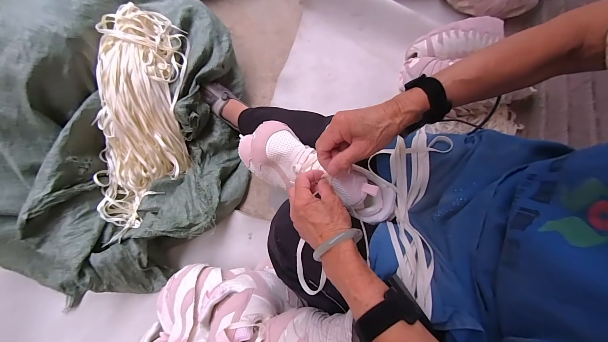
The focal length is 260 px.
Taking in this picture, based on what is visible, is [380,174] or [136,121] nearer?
[380,174]

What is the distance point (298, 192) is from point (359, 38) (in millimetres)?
847

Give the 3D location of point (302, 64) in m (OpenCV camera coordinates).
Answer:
(-0.004, -0.375, 0.927)

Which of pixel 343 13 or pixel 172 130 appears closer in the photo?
pixel 172 130

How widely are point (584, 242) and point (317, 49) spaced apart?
90.2 centimetres

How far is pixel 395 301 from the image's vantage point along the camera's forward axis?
0.893 feet

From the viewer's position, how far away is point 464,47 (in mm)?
824

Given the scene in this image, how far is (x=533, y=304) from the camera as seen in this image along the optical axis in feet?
0.775

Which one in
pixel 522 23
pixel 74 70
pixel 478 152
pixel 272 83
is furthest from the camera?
pixel 522 23

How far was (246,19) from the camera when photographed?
3.255ft

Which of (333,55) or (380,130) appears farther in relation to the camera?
(333,55)

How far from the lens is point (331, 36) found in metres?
0.970

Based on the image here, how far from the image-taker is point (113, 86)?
0.603m

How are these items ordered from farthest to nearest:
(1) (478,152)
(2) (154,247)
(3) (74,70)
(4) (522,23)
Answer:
(4) (522,23)
(2) (154,247)
(3) (74,70)
(1) (478,152)

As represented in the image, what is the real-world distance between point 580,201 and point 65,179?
0.880 metres

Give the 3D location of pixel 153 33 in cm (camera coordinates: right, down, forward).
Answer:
(-36.2, -32.9, 62.9)

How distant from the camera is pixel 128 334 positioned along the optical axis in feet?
2.178

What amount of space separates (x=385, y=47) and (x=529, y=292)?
2.975 feet

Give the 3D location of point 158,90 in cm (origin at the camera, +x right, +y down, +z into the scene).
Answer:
(-34.4, -18.9, 61.9)

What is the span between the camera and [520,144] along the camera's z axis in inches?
16.25

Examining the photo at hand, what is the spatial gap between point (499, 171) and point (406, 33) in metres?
0.747

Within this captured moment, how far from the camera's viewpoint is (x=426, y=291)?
1.111 ft

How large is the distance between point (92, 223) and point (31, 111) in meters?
0.276
